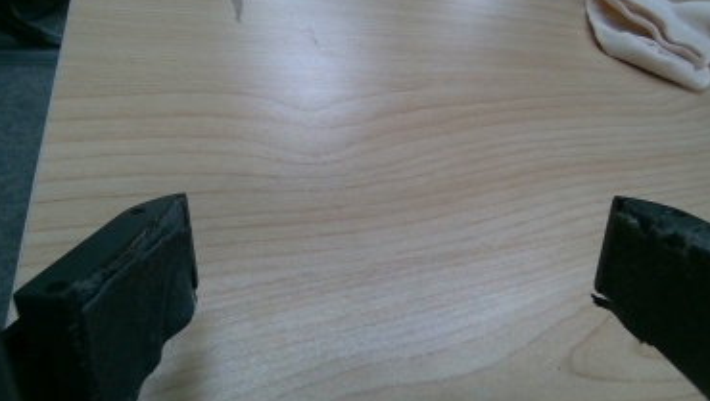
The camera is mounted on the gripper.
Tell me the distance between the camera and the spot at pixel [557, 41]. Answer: 26.6 centimetres
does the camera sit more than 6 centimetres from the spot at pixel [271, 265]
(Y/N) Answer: Y
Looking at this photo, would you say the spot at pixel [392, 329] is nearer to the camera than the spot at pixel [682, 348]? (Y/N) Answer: N
